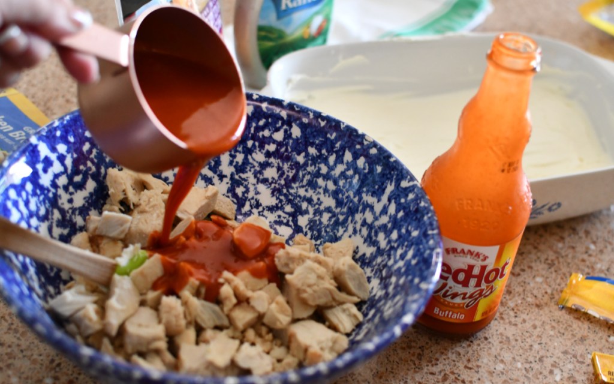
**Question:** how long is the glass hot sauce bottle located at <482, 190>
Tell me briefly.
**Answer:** Roughly 0.179 m at its longest.

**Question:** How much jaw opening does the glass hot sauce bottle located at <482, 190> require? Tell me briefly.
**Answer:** Looks like 0.064 m.

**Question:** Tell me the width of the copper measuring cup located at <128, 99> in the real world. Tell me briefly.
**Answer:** 0.094 m or so.

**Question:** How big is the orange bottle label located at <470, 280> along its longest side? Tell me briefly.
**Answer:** 0.072 m.

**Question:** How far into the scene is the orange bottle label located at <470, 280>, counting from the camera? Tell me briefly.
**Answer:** The orange bottle label located at <470, 280> sits about 0.522 m away.

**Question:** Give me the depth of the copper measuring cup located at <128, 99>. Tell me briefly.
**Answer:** About 0.486 m from the camera.

